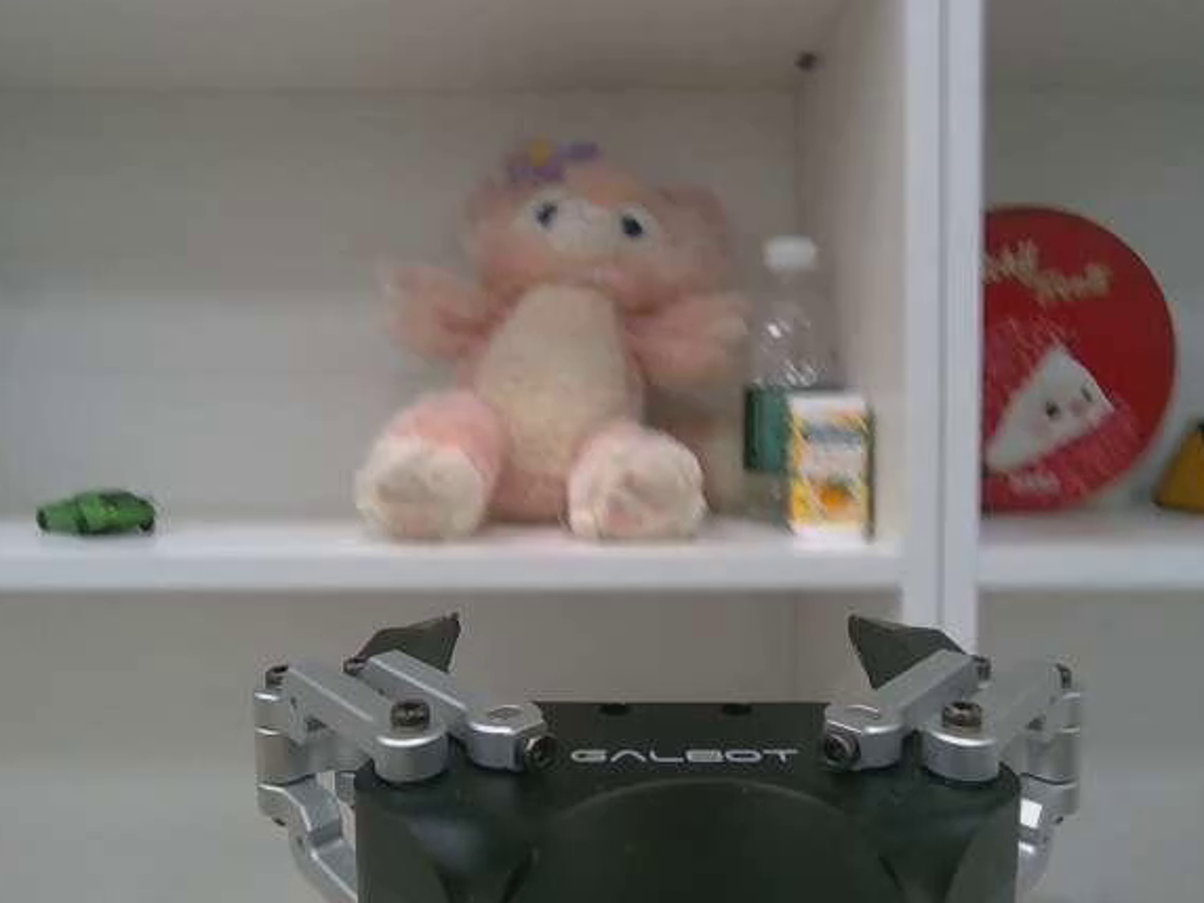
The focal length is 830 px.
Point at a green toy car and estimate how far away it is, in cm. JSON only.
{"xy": [95, 514], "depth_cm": 45.7}
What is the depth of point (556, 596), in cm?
64.8
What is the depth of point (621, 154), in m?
0.64
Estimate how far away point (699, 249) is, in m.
0.58
